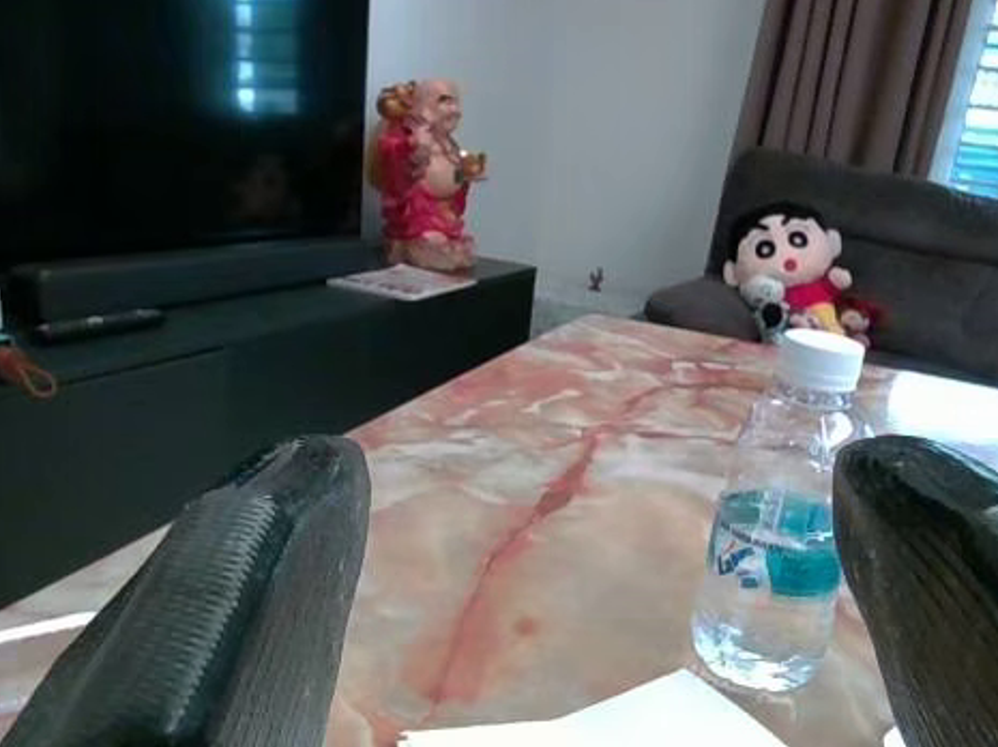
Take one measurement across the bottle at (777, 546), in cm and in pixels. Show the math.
Real size ≈ 13.5 cm
Edges: (749, 688), (820, 334)
Size in pixels = sqrt((820 - 749)^2 + (688 - 334)^2) = 361 px
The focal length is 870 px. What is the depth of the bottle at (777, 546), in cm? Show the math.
Distance = focal length * real size / size in pixels = 870 * 13.5 / 361 = 32.5 cm
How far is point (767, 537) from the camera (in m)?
0.310
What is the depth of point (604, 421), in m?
0.618
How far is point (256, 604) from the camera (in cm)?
6.5
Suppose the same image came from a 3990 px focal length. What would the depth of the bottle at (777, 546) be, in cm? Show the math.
Distance = focal length * real size / size in pixels = 3990 * 13.5 / 361 = 149.2 cm
